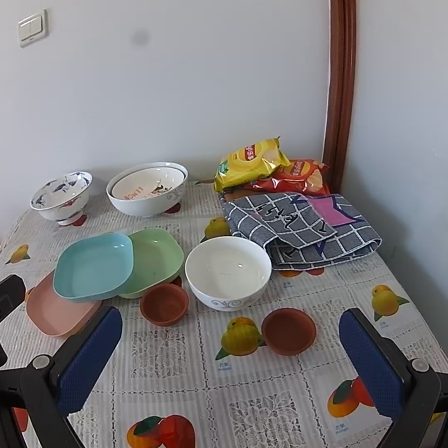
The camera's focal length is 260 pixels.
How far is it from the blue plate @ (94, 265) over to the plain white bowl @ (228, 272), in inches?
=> Estimated: 9.1 inches.
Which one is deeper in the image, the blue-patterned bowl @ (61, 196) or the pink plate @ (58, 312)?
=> It's the blue-patterned bowl.
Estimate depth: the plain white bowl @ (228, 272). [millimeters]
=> The plain white bowl @ (228, 272) sits about 397 millimeters away.
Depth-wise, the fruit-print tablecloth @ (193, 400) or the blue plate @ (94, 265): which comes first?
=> The fruit-print tablecloth is closest.
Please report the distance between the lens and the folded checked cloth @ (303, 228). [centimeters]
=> 47.3 centimeters.
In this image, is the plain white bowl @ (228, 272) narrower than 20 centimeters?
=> Yes
